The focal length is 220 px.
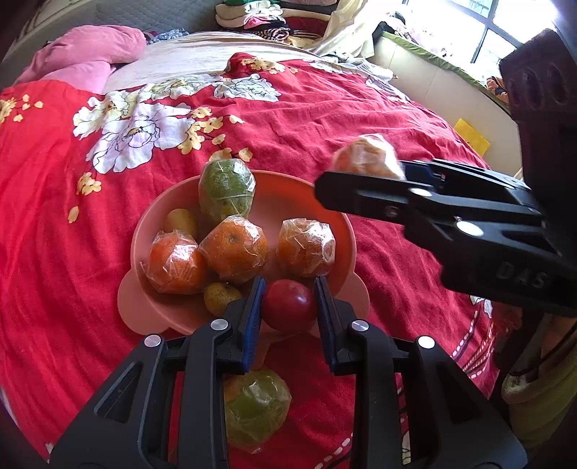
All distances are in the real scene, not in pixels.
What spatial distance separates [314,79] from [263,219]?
0.360 meters

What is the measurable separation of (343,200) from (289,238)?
52 millimetres

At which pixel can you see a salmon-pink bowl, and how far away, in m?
(152, 224), 0.142 m

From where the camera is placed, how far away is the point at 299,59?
46.8cm

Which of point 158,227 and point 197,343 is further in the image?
point 158,227

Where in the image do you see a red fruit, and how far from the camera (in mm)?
[289, 307], 101 mm

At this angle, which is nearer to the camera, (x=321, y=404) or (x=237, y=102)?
(x=321, y=404)

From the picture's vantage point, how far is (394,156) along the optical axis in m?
0.096

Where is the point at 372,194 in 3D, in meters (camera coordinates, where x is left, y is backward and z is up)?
(-0.033, -0.082, 0.014)

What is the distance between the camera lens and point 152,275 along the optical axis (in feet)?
0.366

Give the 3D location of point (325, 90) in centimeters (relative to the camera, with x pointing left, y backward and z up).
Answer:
(-6.9, -34.7, 25.8)

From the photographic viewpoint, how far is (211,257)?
124mm

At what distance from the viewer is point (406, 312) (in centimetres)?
14.1

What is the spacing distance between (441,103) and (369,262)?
1728 mm

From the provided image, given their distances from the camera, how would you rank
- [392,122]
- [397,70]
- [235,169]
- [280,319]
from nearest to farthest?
[280,319] → [235,169] → [392,122] → [397,70]

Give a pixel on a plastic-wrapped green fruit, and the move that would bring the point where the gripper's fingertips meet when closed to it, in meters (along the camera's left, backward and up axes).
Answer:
(226, 191), offset (0.040, -0.010, 0.060)

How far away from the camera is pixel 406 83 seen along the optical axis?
126.3 centimetres

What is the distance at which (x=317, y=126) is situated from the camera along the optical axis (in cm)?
24.5

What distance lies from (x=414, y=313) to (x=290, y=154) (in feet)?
0.591

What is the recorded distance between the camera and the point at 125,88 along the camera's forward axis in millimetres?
339
